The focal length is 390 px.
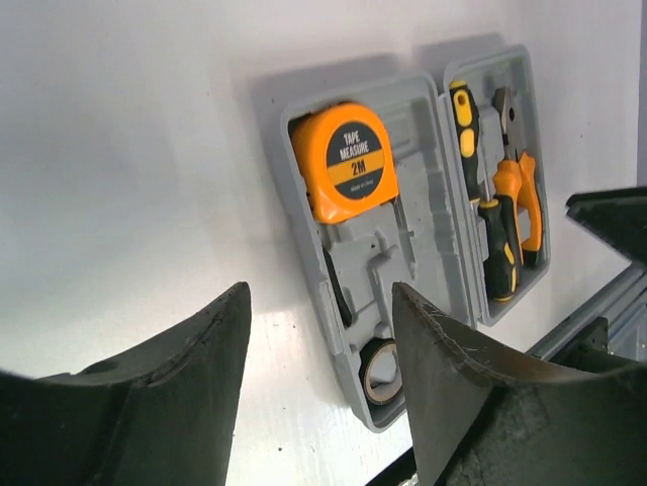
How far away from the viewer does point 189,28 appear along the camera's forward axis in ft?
0.57

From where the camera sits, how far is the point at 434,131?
0.25 m

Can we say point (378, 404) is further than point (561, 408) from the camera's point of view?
Yes

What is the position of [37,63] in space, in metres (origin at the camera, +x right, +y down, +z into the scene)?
(-0.106, -0.066, 0.143)

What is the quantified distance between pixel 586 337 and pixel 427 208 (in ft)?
1.17

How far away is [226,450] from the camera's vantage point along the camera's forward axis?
111 mm

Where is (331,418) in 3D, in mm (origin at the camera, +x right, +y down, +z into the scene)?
(3, 110, 247)

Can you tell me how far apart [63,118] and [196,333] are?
0.11m

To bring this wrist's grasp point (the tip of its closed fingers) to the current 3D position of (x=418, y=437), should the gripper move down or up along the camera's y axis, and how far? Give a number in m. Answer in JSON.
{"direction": "down", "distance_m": 0.035}

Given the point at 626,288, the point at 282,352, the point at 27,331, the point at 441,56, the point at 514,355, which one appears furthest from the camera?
the point at 626,288

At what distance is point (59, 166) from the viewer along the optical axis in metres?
0.15

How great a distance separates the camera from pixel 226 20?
0.606 ft

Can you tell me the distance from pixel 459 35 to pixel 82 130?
26.5 cm

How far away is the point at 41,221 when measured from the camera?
148 millimetres

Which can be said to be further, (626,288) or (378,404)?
(626,288)

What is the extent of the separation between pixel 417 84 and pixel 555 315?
34.1 cm

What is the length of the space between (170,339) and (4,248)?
98 mm

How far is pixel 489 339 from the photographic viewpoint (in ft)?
0.30

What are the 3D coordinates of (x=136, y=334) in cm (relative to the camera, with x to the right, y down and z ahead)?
(-8.4, 4.0, 17.2)

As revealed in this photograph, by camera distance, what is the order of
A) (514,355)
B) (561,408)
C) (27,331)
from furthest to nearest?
(27,331) → (514,355) → (561,408)

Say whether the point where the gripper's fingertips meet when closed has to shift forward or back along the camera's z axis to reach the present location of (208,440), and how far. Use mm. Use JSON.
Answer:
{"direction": "back", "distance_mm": 54}

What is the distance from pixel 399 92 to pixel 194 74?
0.389 feet

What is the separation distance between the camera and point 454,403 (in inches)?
3.07

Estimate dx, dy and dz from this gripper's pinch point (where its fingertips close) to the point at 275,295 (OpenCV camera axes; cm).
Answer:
(-2.5, 0.9, 6.5)

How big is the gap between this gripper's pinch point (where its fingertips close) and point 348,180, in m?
0.08

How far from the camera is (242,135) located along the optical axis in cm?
19.5

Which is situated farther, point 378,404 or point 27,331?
point 378,404
